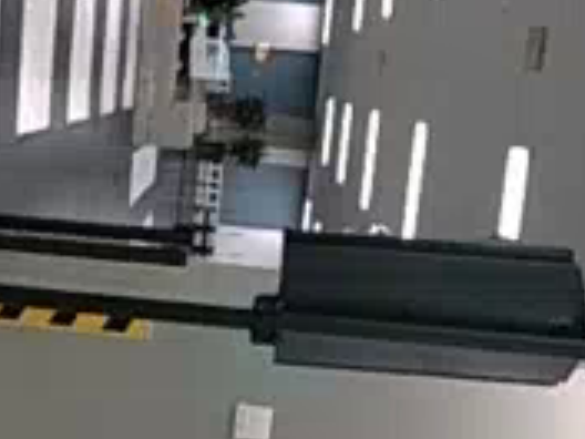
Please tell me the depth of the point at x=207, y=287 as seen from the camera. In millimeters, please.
2506 millimeters
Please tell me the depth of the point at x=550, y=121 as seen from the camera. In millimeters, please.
4013 millimeters
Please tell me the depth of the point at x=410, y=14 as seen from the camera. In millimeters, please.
7320 millimeters
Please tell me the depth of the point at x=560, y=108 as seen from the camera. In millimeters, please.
3902 millimeters
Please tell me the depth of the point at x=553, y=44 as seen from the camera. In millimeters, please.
4018 millimeters
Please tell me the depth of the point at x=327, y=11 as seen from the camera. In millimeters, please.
10961 millimeters
